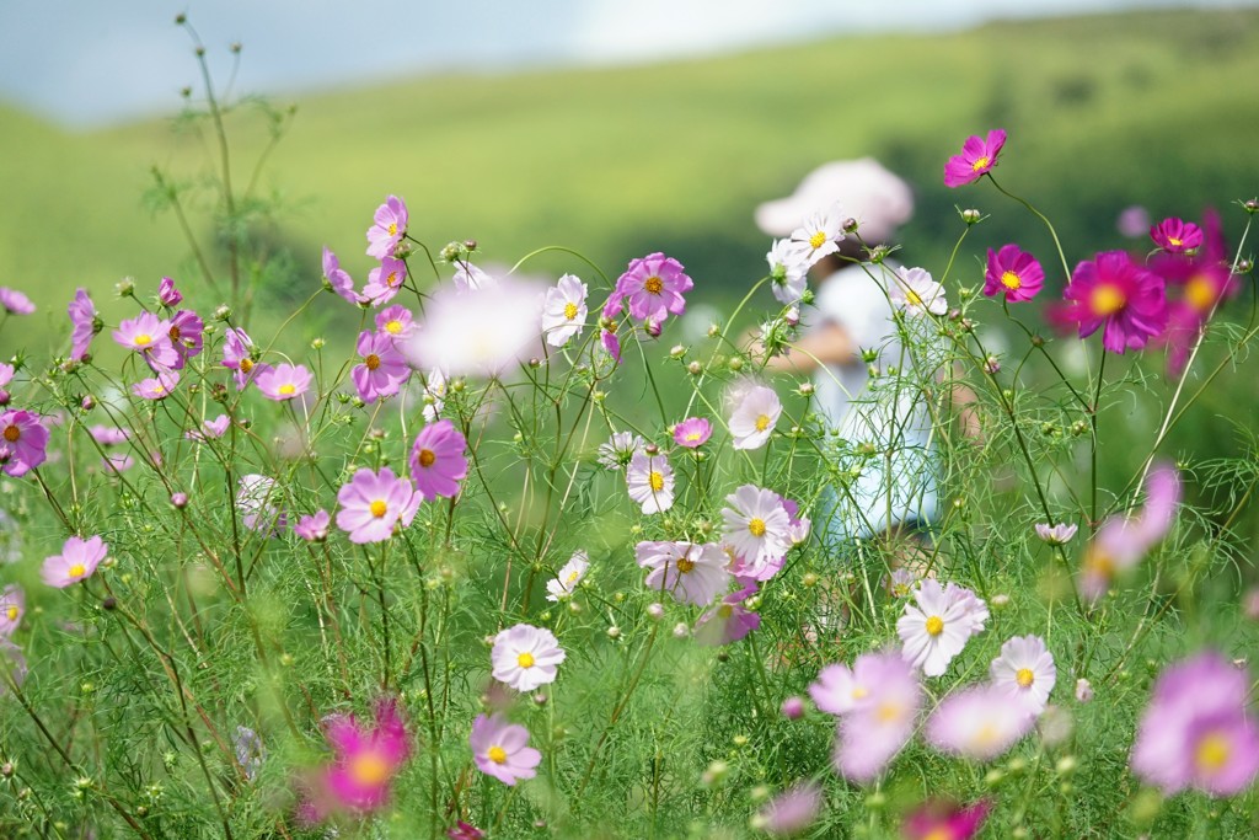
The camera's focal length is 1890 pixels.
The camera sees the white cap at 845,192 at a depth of 9.4 ft.
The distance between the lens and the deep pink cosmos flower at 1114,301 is 5.0 ft.
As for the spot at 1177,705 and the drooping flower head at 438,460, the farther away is the drooping flower head at 438,460.
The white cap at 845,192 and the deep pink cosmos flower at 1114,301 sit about 4.5 ft from each other.
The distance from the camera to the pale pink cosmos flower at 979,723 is 4.4 ft.
